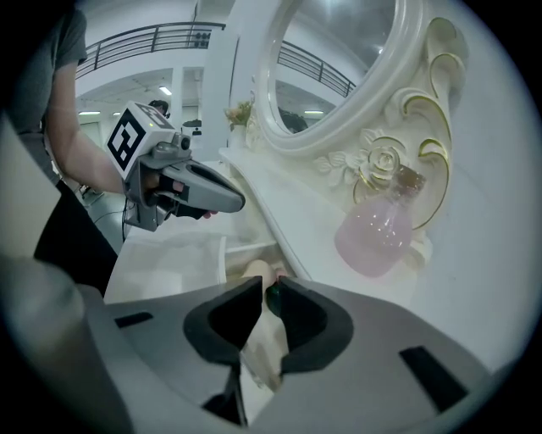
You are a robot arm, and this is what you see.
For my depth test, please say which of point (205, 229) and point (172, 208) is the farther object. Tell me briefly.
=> point (205, 229)
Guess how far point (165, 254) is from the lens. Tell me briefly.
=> Looks like 19.0 cm.
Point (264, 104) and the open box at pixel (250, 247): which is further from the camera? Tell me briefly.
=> Point (264, 104), I'd say.
